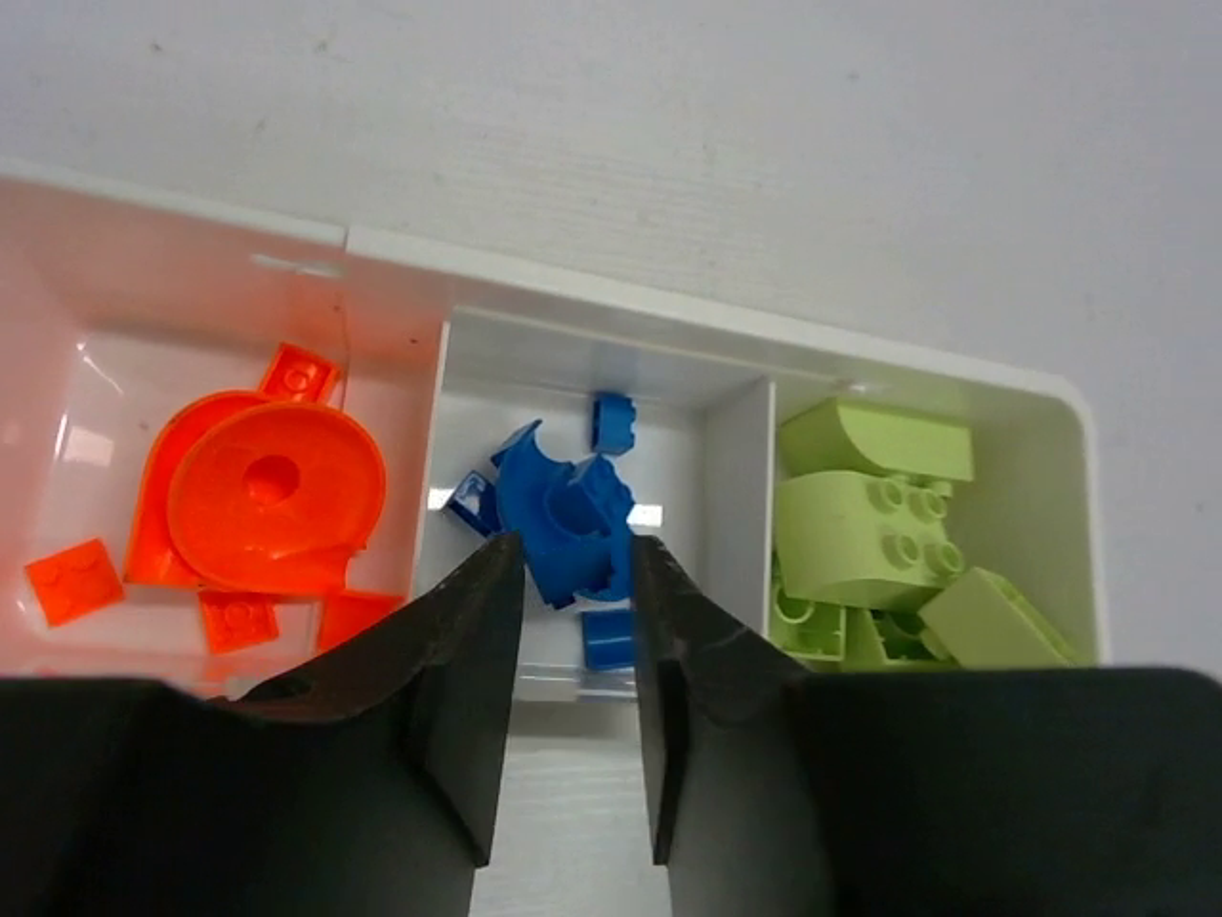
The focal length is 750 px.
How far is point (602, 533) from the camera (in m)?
0.19
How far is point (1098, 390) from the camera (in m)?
0.29
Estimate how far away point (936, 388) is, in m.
0.20
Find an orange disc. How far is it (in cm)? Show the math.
Position in the image: (277, 495)
Endpoints: (170, 485), (381, 508)
Size in the image = √((381 − 170)² + (508 − 485)²) = 212 px
Real size ≈ 4.5 cm
Depth = focal length × real size / size in the image = 750 × 4.5 / 212 = 15.9 cm
